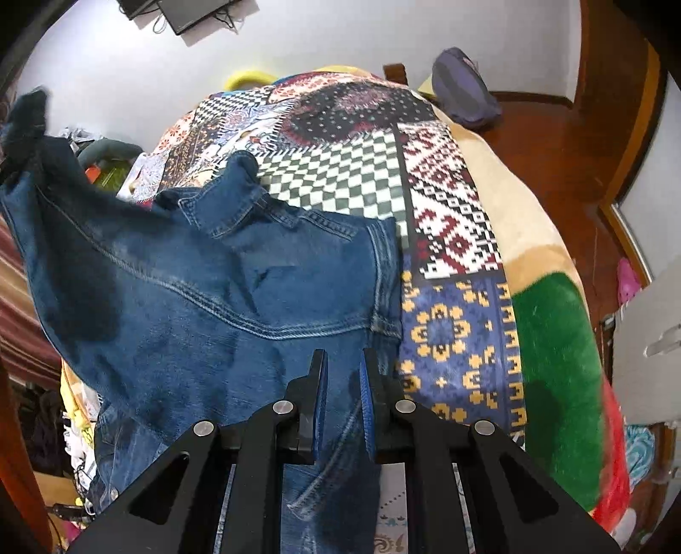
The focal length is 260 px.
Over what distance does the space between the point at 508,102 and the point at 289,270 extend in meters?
1.828

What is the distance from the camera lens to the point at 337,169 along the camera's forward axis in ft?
0.961

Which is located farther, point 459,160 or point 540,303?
point 459,160

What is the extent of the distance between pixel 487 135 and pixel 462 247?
127.2 centimetres

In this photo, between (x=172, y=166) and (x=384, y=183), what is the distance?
1.894 ft

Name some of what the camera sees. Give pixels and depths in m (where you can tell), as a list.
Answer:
- blue denim jacket (221, 298)
- purple bag (464, 90): 0.910 m
- patchwork quilt (362, 171): 0.275 m

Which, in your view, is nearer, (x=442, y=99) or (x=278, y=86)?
(x=278, y=86)

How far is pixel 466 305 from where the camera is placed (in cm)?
17.6

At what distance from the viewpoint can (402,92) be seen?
0.361 m

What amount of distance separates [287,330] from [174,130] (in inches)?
30.04

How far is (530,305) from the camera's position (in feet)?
0.496

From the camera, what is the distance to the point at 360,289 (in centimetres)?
19.1

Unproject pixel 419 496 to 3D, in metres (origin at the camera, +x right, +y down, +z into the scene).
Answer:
(0.017, 0.048, 0.044)

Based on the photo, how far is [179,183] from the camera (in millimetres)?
378

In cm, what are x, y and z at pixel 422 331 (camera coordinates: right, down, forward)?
(5.7, 3.2, 18.3)

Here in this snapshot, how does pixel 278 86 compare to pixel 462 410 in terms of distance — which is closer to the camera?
pixel 462 410

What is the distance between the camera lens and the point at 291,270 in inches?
9.05

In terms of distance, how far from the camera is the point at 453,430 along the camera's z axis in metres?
0.067
